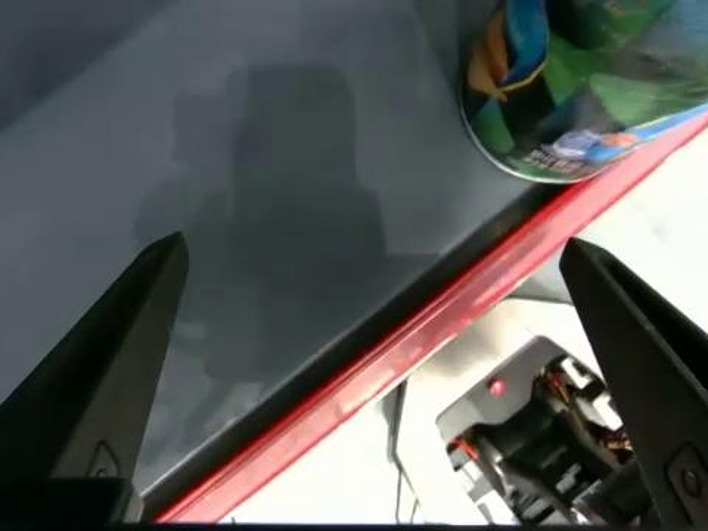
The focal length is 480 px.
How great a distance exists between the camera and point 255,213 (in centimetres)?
17.4

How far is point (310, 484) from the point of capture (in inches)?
42.32

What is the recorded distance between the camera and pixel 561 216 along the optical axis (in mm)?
185

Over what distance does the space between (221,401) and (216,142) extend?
9.3 cm

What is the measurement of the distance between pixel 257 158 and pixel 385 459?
40.90 inches

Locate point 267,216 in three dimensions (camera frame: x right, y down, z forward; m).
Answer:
(-0.031, -0.018, 0.174)

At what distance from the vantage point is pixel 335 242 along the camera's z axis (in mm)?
174

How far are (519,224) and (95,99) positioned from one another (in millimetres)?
163

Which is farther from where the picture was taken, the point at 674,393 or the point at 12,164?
the point at 12,164

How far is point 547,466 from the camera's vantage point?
0.902 m

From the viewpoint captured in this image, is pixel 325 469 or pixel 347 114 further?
pixel 325 469

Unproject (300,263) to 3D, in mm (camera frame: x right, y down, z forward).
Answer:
(-19, -1, 173)

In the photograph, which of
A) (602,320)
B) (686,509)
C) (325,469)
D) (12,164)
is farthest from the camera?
(325,469)

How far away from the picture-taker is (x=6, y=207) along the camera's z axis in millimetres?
173

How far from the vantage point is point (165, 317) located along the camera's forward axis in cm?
11.3

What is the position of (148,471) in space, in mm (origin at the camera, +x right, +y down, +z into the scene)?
(-72, 72, 165)

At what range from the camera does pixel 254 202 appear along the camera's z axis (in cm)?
17.5

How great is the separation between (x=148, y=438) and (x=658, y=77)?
0.593 feet

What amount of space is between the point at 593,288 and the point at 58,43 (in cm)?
20.0

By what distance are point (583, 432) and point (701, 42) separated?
95.2 centimetres

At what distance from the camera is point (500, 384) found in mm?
903

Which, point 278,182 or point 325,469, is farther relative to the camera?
point 325,469

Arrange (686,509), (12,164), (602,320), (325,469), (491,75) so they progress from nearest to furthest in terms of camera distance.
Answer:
(686,509) → (602,320) → (491,75) → (12,164) → (325,469)
